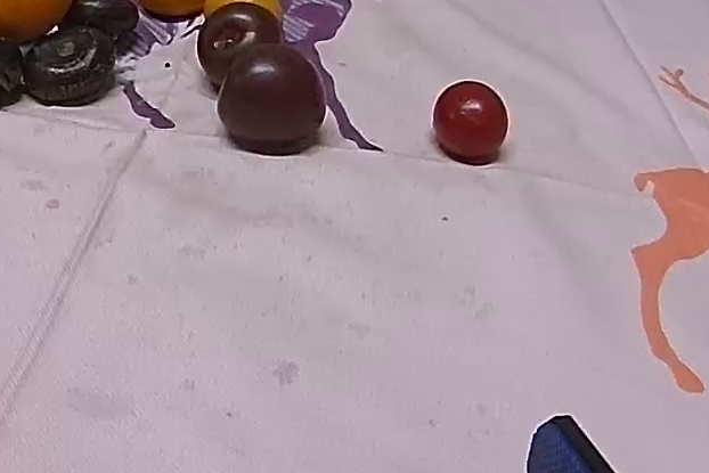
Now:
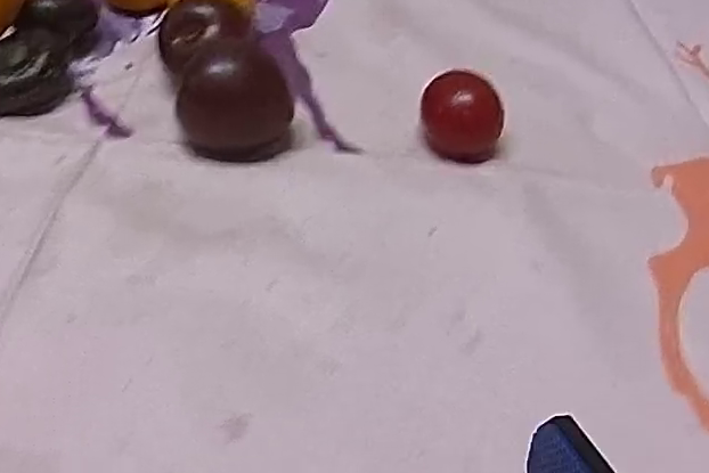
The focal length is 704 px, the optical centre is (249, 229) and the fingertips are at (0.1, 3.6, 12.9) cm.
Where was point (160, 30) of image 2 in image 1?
[199, 33]
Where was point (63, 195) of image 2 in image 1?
[116, 177]
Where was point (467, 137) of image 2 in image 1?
[475, 140]
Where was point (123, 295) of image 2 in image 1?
[178, 265]
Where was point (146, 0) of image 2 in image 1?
[180, 6]
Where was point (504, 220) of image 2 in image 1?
[506, 213]
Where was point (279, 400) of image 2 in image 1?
[321, 353]
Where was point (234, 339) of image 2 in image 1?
[278, 303]
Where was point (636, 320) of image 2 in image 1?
[621, 300]
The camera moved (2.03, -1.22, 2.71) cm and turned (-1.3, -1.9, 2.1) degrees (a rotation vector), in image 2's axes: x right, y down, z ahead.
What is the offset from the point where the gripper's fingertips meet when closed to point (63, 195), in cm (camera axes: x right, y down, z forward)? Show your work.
In image 1: (116, 177)
Lens distortion: small
Without the rotation = (116, 177) rotated by (1.3, 1.9, -2.1) degrees = (138, 166)
Disparity in x = 138 - 63 = 75 px
Pixels from centre = 138 - 249 = -111 px
Depth = (focal length * move right - pixels from centre * move ahead) / disparity = (704 * 2.03 - (-111) * 2.71) / 75 = (1429.12 - (-300.81)) / 75 = 1729.93 / 75 = 23.1 cm
Right of the camera ~ -6.3 cm
Down from the camera ~ -1.1 cm
From the fingertips = (right, down, depth) - fingertips = (-6.3, -1.1, 23.1) - (0.1, 3.6, 12.9) = (-6.4, -4.7, 10.2) cm
Would the fingertips close on that exact spot? no
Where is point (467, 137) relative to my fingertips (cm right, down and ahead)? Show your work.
In image 1: (475, 140)
Lens distortion: too large to triangulate
Estimated depth ~ 23.1 cm
Right of the camera ~ 7.4 cm
Down from the camera ~ -3.1 cm
From the fingertips = (right, down, depth) - fingertips = (7.4, -3.1, 23.1) - (0.1, 3.6, 12.9) = (7.3, -6.7, 10.2) cm
Would the fingertips close on that exact spot? no
